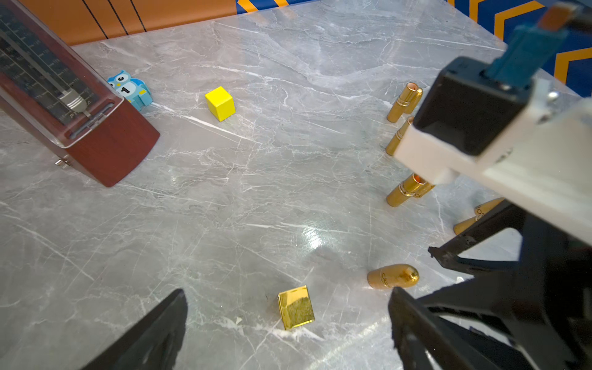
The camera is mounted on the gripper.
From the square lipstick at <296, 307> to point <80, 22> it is 59.0 centimetres.
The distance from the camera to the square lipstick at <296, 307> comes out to 15.1 centimetres.
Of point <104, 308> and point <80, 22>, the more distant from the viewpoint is point <80, 22>.
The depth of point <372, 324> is 21.2 centimetres.
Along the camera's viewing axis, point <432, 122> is 9.7 centimetres out.
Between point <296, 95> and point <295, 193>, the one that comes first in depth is point <295, 193>.
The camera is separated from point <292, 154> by 30.0 centimetres.
